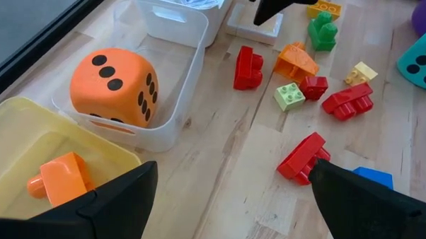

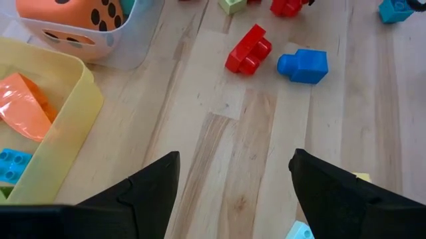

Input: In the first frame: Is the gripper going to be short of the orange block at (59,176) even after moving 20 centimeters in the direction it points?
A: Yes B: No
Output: B: No
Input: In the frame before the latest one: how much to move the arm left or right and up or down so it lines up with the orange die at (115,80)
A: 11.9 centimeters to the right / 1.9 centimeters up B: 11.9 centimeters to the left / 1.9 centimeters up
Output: B: 11.9 centimeters to the left / 1.9 centimeters up
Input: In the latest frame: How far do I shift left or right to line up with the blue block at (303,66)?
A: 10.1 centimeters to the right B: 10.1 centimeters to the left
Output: A: 10.1 centimeters to the right
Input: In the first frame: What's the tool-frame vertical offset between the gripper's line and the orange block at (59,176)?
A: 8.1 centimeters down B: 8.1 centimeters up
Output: A: 8.1 centimeters down
